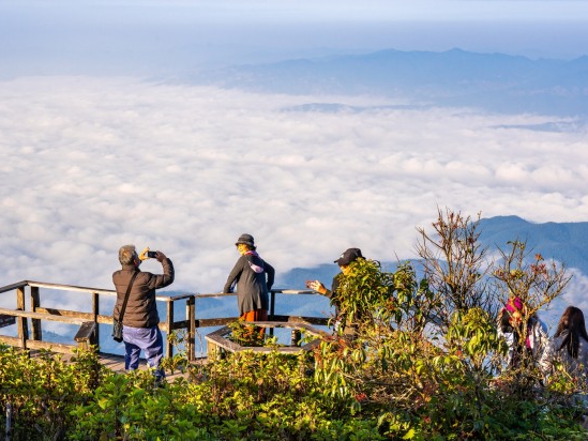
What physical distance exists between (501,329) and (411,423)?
5.44 ft

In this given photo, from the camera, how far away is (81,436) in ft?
20.5

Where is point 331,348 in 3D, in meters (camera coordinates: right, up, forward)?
(0.31, -1.05, 7.38)

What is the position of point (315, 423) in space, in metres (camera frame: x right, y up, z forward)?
(0.16, -1.49, 6.60)

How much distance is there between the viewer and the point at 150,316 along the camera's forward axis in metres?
9.89

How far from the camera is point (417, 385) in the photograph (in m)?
7.04

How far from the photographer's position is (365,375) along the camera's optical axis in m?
7.32

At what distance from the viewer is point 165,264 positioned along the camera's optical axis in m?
10.0

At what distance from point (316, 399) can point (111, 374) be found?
6.64 feet

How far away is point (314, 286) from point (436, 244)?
2501mm

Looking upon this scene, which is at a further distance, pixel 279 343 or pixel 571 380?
pixel 279 343

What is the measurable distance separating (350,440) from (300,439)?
0.48 metres

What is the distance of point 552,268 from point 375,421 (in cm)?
201

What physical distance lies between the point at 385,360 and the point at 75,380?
260 centimetres

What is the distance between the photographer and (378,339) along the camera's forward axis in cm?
714

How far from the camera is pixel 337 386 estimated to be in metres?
7.05

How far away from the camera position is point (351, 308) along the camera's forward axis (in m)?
7.95

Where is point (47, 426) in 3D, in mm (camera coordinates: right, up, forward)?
(-1989, -1665, 7238)

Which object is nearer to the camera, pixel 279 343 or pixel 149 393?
pixel 149 393

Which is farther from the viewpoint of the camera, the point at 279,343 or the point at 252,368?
the point at 279,343

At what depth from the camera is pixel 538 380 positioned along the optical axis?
25.2 feet
